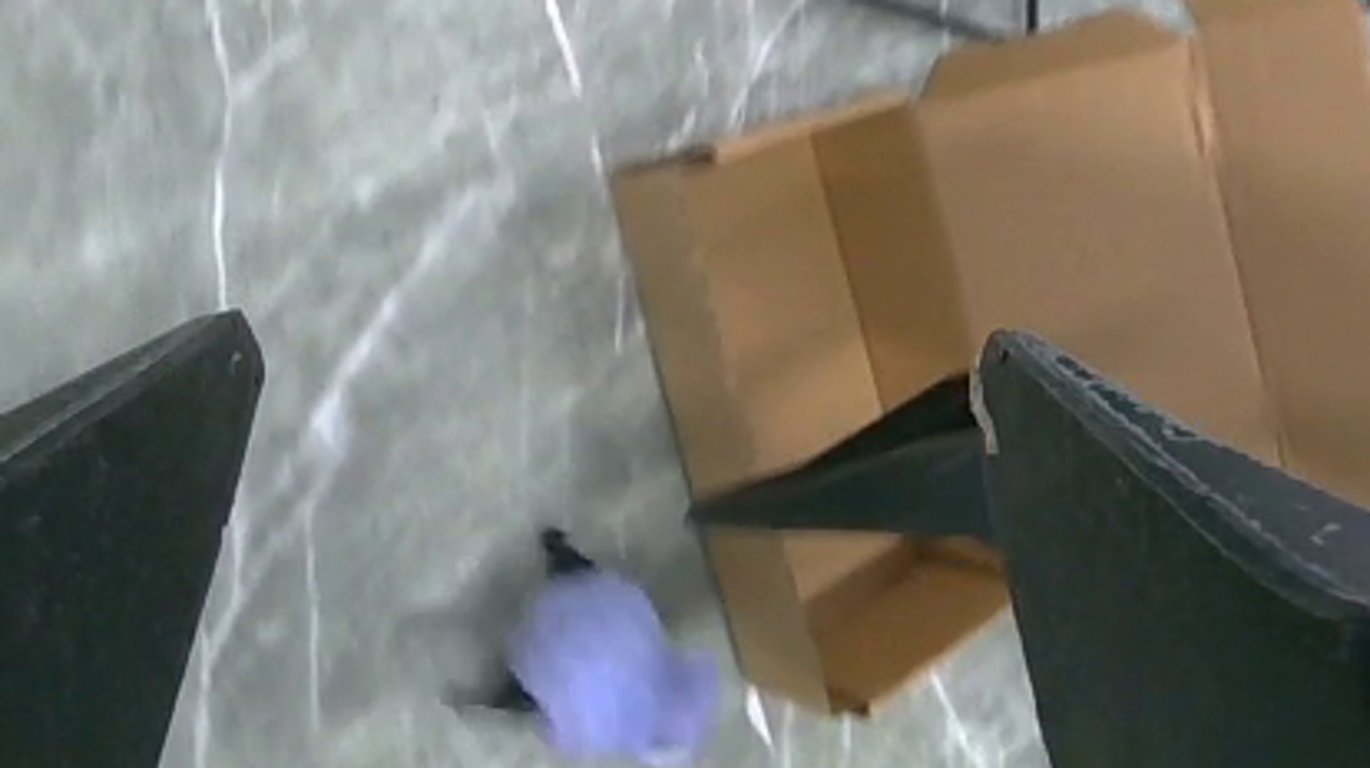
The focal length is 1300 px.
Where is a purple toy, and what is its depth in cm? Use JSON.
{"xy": [593, 667], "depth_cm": 33.2}
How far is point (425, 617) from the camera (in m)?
0.369
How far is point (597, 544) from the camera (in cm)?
40.7
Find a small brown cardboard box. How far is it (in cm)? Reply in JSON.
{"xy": [1133, 190], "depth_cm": 42.0}
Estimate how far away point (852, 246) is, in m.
0.478
